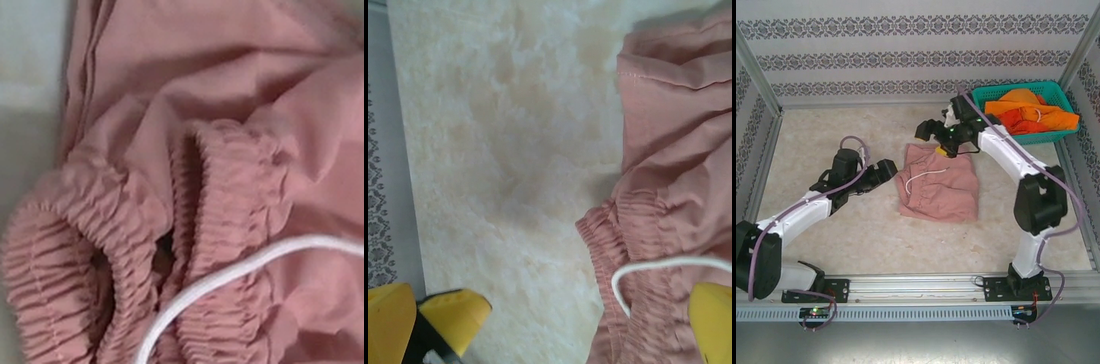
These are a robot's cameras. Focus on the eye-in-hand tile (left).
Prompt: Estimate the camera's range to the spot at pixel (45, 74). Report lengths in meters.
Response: about 0.240 m

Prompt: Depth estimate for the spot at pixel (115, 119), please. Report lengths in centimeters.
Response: about 22.8 cm

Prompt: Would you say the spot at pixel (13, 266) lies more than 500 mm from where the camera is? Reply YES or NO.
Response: NO

